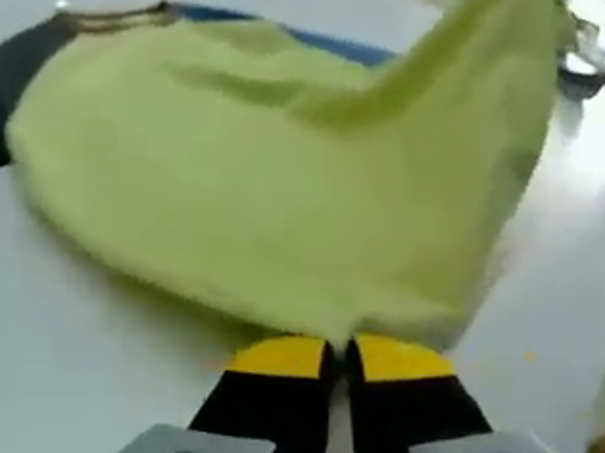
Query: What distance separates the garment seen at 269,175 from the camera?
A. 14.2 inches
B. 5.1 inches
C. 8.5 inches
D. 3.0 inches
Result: C
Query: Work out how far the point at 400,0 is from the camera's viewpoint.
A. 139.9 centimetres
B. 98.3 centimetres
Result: B
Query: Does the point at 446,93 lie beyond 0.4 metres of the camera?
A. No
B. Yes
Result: A
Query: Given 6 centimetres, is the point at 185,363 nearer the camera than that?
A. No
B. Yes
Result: A
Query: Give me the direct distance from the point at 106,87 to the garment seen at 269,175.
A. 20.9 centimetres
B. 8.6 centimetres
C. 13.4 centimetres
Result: C
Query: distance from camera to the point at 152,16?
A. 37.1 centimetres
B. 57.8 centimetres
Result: A
